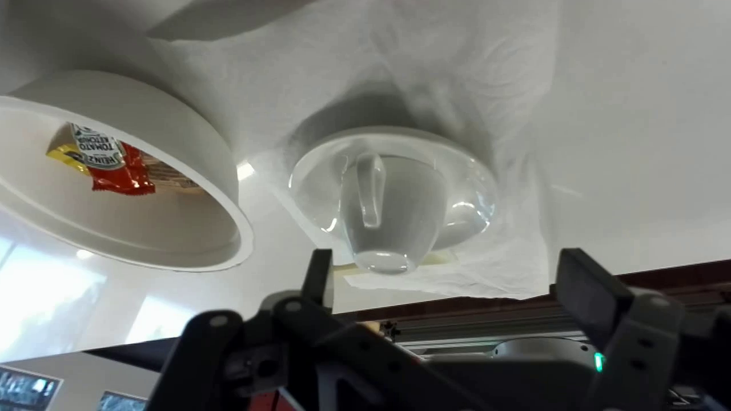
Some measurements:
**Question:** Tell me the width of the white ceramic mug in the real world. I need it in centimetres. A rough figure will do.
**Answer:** 6

